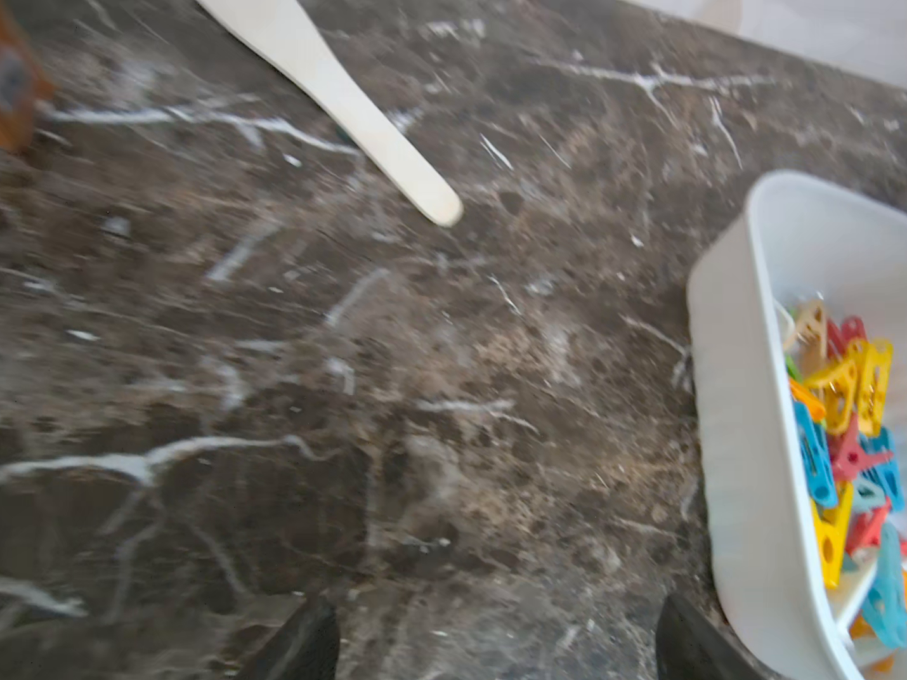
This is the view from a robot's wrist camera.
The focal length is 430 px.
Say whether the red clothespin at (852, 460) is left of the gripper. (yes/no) No.
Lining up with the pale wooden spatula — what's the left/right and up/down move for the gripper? 12.7 centimeters to the left and 14.6 centimeters up.
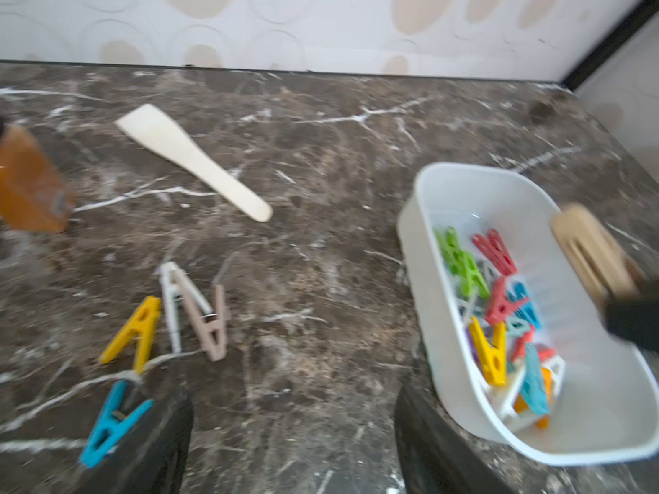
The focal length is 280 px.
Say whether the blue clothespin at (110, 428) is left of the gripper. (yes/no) Yes.
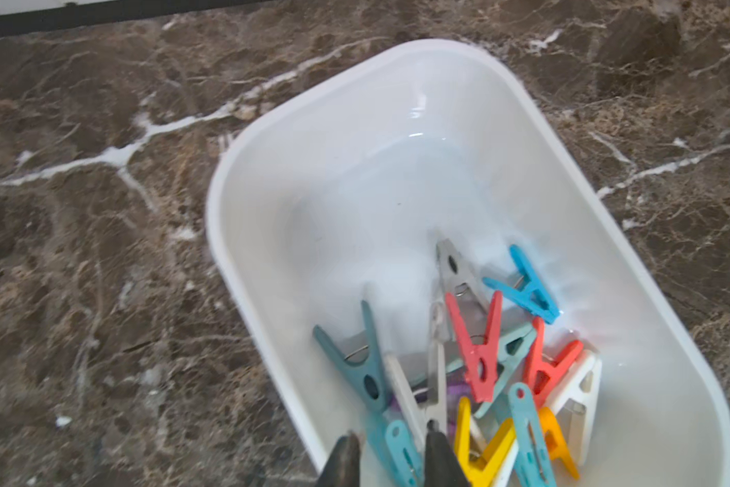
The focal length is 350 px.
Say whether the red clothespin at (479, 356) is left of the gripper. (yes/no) No.
